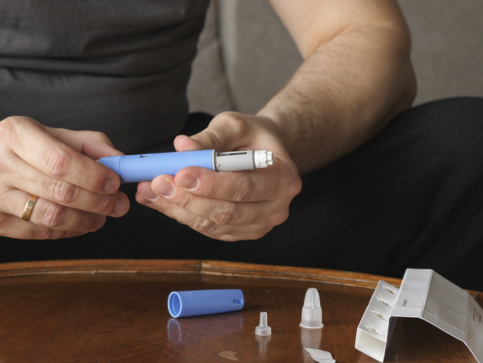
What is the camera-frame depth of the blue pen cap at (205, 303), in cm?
93.1
